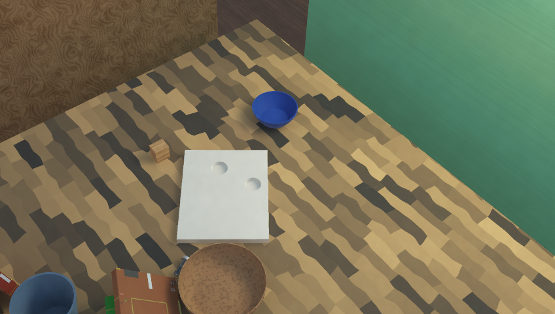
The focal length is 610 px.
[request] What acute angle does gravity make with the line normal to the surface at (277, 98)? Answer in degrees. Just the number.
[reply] 62
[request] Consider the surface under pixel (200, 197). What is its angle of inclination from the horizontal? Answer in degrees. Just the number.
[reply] 0
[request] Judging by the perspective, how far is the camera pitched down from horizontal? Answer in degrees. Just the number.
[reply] 50
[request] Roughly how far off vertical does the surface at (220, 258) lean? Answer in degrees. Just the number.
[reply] 46
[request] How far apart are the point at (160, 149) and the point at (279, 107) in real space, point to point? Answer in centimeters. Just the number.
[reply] 25
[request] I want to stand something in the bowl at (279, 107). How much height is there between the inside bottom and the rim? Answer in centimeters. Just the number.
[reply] 3
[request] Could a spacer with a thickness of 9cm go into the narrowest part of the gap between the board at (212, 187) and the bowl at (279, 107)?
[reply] no
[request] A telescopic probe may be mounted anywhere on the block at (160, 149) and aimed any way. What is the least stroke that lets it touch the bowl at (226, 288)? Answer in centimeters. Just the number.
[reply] 22
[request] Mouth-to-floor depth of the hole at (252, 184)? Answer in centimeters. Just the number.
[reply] 1
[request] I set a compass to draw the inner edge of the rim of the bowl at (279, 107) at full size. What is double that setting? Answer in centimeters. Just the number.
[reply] 8
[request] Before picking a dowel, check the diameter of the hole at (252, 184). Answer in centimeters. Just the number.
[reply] 3
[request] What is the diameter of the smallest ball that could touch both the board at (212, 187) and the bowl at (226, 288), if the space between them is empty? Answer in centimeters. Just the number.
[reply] 3
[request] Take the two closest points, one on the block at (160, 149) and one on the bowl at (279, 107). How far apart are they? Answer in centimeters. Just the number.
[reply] 17
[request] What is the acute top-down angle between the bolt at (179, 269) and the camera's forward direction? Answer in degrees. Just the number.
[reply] 26
